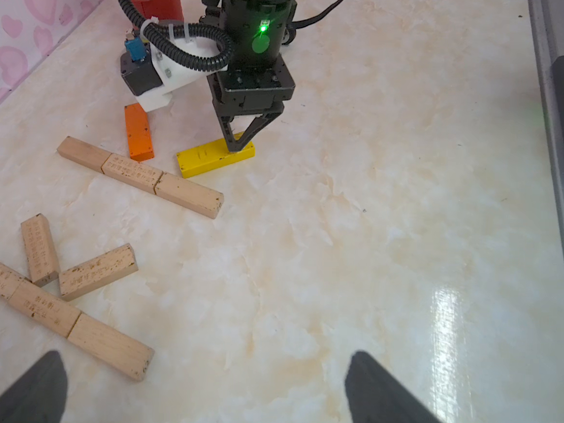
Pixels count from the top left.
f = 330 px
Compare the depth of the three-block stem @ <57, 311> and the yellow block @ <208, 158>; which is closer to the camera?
the three-block stem

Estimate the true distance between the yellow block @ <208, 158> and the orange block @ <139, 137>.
around 4in

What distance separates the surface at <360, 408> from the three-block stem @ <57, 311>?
around 11in

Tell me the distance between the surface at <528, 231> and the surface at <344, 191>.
around 6in

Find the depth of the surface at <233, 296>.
around 12in

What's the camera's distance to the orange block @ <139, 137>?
around 15in

